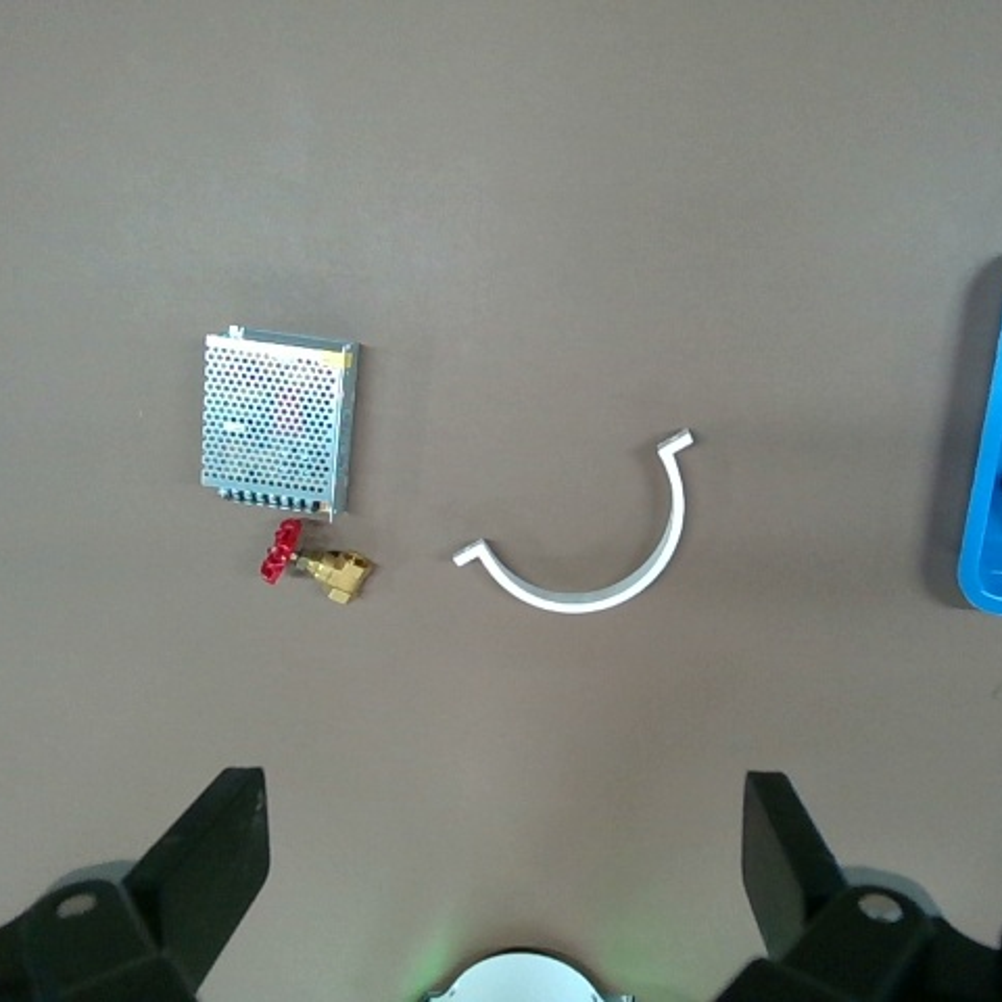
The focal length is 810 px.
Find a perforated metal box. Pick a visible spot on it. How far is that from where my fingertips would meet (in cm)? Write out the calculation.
Where the fingertips would meet: at (504, 815), depth ~ 16.4 cm
Perforated metal box: at (278, 416), depth ~ 57.7 cm
Forward = object depth - fingertip depth = 57.7 - 16.4 = 41.3 cm
Right of the fingertips ~ -18.7 cm
Down from the fingertips ~ -12.9 cm
Distance = sqrt(forward**2 + right**2 + down**2) = sqrt(41.3**2 + (-18.7)**2 + (-12.9)**2) = 47.1 cm
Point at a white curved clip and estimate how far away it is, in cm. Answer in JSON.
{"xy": [570, 604], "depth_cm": 61.6}
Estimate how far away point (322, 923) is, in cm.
71.4
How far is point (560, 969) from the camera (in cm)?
69.7
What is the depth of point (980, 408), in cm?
59.2
